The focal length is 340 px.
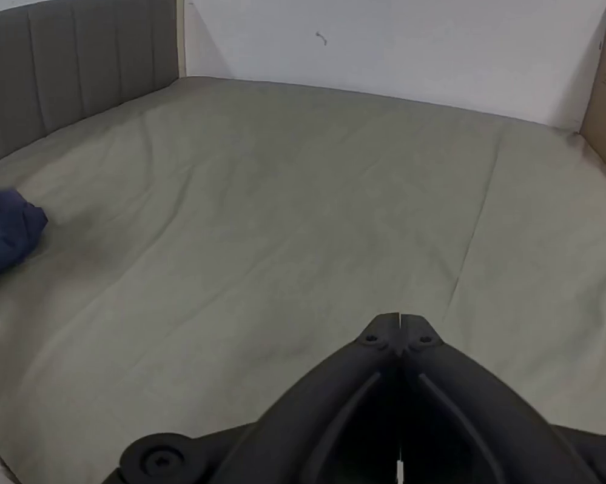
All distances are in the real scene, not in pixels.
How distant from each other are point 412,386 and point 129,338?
1.114ft

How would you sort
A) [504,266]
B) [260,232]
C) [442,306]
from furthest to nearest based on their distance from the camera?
[260,232] → [504,266] → [442,306]

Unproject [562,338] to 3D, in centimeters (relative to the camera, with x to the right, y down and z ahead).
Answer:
(26.9, 12.2, 29.6)

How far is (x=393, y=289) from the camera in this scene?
1.256 ft

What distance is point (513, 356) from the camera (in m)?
0.293

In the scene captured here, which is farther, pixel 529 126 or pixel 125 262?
pixel 529 126

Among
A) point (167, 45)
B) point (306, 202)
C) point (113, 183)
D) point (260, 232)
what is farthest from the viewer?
point (167, 45)

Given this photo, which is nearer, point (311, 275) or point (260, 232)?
point (311, 275)

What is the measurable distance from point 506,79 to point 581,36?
29.7 cm

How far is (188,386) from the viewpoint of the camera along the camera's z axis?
0.300 meters

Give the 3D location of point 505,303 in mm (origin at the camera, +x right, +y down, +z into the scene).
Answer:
(225, 80, 348)

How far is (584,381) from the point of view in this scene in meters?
0.251

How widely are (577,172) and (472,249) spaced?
45.1 centimetres

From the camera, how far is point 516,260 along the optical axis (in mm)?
401

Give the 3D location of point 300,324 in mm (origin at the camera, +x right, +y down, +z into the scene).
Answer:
(-5, 84, 354)

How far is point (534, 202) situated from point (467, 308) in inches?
12.12

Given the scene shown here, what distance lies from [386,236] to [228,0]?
1.115 metres

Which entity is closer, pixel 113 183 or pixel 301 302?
pixel 301 302

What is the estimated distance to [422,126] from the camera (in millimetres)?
791

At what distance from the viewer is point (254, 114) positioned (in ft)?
2.789

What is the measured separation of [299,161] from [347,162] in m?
0.092

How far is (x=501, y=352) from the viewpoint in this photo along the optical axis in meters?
0.301

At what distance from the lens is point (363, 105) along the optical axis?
92.0cm
